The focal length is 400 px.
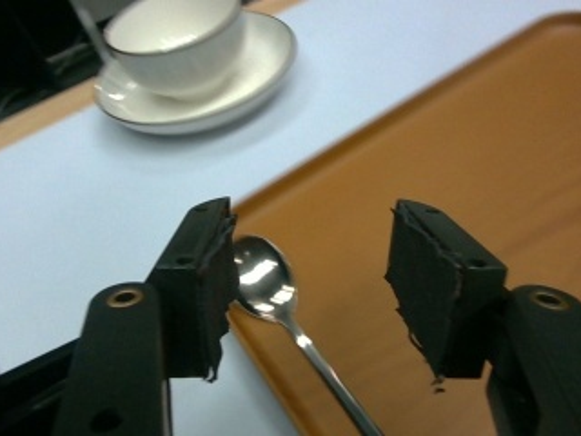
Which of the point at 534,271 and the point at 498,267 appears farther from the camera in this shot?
the point at 534,271

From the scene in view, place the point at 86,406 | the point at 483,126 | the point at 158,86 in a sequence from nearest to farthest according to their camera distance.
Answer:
the point at 86,406 < the point at 483,126 < the point at 158,86

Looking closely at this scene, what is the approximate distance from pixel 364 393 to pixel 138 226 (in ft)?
0.602

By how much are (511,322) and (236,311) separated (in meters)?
0.166

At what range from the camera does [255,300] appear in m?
0.204

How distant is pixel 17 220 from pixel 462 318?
330 millimetres

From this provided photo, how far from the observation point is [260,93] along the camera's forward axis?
0.994 feet

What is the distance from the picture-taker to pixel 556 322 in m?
0.066

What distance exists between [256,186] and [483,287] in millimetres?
219

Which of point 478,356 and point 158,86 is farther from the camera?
point 158,86

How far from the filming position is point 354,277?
0.222 meters

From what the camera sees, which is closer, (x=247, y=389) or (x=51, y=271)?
(x=247, y=389)

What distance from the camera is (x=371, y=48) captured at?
37.4 cm

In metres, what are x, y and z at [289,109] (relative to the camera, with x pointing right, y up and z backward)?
(-0.001, 0.091, -0.333)

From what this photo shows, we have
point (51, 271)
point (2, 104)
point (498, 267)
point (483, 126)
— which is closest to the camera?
point (498, 267)

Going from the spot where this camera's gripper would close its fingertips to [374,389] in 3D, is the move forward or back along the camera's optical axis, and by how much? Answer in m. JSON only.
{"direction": "forward", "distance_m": 0.070}

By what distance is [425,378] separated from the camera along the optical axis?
184 millimetres

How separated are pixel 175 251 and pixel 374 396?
0.465 ft

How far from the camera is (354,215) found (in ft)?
0.817

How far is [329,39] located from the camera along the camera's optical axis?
397mm

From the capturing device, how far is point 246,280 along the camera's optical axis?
0.676 ft

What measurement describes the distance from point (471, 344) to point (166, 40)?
36.4cm

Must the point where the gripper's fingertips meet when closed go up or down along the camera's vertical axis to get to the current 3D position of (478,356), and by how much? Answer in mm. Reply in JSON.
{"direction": "down", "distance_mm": 20}

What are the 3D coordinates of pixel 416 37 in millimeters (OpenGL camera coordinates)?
(118, 170, -374)

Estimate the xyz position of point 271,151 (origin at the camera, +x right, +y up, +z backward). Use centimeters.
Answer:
(-1.5, 5.1, -30.3)

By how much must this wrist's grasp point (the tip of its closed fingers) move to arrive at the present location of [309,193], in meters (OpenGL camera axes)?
(0.007, 0.024, -0.151)

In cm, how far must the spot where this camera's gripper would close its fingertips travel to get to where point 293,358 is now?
10.6
